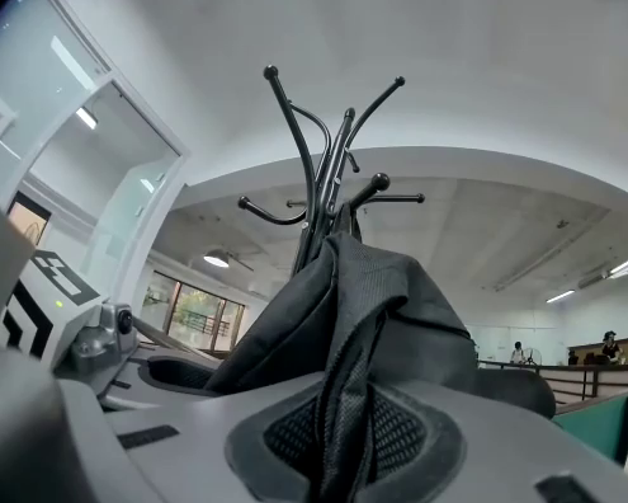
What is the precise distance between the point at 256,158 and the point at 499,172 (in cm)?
148.1

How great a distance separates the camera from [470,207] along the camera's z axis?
2423 mm

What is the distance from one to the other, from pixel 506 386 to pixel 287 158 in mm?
1414

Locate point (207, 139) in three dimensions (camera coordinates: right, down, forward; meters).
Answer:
(-1.061, -1.103, 1.717)

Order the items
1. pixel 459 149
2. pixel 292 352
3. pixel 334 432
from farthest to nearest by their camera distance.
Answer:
pixel 459 149
pixel 292 352
pixel 334 432

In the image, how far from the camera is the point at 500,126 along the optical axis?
71.8 cm

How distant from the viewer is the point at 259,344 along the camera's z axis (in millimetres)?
115

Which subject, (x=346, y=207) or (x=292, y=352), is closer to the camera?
(x=292, y=352)

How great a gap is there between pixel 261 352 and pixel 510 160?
1269 millimetres

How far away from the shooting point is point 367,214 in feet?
10.440

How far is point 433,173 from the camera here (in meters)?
0.913

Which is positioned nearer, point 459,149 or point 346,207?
point 346,207

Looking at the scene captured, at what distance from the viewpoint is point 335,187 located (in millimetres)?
317

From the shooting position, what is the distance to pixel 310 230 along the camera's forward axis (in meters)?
0.282

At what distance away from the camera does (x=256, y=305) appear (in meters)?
6.312

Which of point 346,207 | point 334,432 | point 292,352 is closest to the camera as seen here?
point 334,432

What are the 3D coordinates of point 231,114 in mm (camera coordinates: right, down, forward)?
(-896, -1428, 1814)

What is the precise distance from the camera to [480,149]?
69.0 cm

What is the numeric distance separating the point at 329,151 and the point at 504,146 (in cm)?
102.9

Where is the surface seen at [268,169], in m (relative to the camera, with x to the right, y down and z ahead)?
(-0.305, -0.535, 1.242)

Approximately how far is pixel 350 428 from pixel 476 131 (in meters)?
1.331
